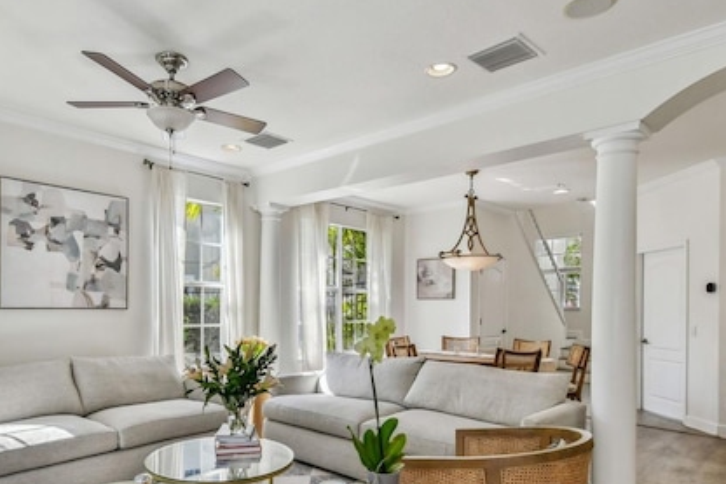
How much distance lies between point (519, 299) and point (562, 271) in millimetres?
1123

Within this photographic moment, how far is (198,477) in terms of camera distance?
7.79ft

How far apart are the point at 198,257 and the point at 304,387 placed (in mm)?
1764

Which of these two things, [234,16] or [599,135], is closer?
[234,16]

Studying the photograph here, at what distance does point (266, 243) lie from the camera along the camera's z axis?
5660 millimetres

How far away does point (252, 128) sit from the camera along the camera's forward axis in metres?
3.06

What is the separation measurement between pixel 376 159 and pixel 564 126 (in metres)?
1.57

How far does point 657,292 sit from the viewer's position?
6.61 meters

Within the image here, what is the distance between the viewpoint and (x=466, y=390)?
12.6 feet

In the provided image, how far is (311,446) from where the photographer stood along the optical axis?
3.94 meters

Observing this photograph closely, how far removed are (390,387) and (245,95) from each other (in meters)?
2.56

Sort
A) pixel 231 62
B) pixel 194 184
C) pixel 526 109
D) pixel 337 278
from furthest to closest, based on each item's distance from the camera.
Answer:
1. pixel 337 278
2. pixel 194 184
3. pixel 526 109
4. pixel 231 62

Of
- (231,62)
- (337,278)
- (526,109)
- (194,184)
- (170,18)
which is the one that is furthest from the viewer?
(337,278)

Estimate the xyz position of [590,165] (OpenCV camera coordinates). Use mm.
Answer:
(2268, -746, 5620)

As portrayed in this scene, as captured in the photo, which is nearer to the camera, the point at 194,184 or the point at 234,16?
the point at 234,16

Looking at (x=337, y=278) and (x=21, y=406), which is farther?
(x=337, y=278)

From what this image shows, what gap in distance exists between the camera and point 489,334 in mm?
7829

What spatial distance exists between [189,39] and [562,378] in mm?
3185

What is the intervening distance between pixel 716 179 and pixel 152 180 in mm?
5729

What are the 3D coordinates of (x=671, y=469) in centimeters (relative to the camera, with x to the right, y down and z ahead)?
(251, 189, 439)

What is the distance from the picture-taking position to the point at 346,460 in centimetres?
368

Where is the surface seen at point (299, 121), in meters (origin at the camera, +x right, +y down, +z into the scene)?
(-0.54, -0.97, 4.24)

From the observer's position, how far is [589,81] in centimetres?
350
